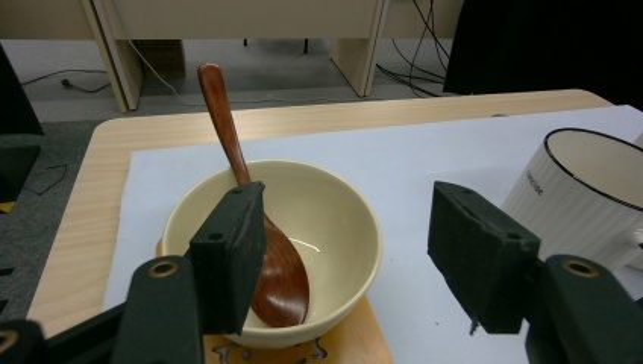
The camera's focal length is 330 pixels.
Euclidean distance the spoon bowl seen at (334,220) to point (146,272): 17.2 centimetres.
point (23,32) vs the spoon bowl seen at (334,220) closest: The spoon bowl seen at (334,220).
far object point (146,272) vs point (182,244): Point (182,244).
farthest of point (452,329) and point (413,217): Point (413,217).
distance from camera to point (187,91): 173.2 centimetres.
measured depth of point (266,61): 210.6 centimetres.
